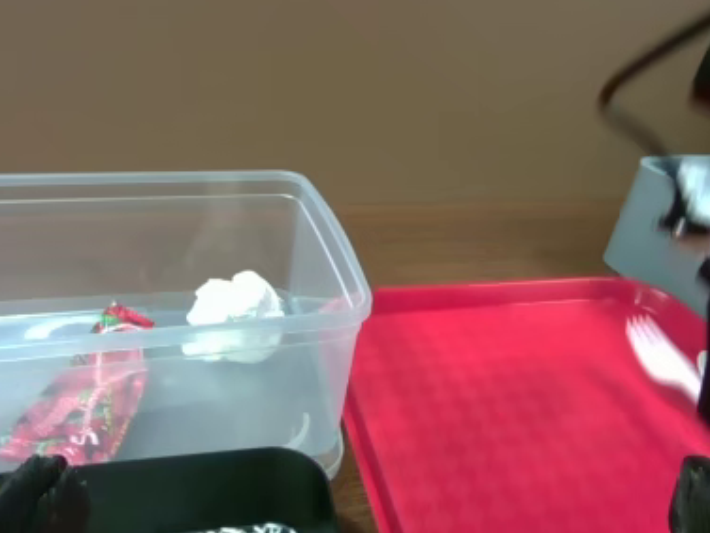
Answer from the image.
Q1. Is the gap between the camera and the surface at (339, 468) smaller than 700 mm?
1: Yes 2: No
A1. 1

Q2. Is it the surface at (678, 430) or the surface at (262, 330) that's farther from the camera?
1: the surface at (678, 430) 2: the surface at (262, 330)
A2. 1

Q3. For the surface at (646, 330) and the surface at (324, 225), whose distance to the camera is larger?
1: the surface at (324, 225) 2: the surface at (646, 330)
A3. 2

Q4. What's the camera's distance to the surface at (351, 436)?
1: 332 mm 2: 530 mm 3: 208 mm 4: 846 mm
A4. 1

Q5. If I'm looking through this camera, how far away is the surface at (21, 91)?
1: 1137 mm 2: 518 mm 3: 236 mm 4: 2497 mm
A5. 2

